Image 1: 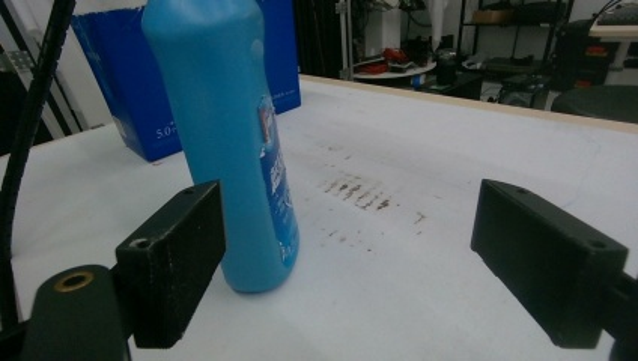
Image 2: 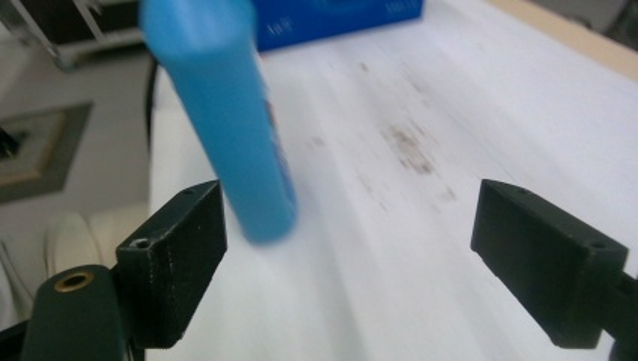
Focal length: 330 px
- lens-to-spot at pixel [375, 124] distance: 330 millimetres
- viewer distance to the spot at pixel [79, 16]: 1700 millimetres
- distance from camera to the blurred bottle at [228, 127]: 162 millimetres
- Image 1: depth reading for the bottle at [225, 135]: 154 millimetres
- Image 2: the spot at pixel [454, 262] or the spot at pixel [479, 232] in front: The spot at pixel [479, 232]
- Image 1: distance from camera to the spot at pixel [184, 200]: 84 millimetres
